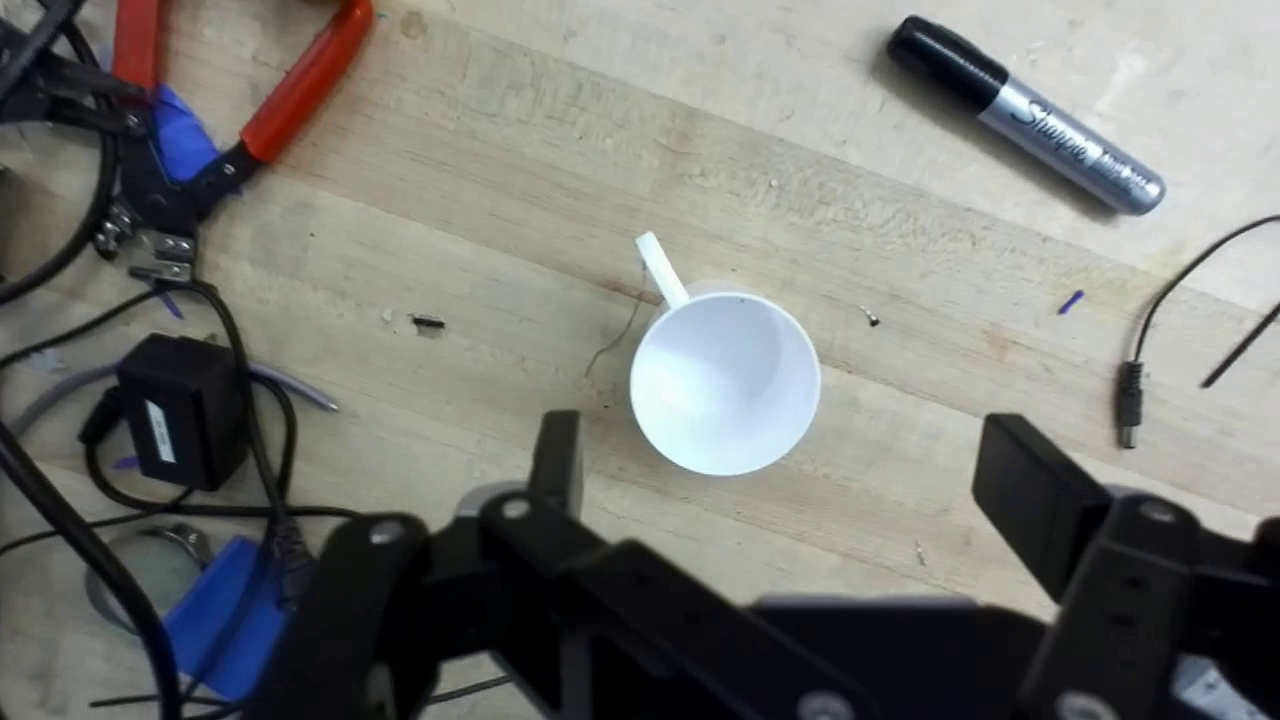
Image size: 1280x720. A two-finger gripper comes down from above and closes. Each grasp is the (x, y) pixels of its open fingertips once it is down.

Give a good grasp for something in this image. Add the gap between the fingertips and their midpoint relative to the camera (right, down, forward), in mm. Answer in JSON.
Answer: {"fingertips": [[612, 343], [826, 350]], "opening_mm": 90, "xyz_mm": [31, -6, 309]}

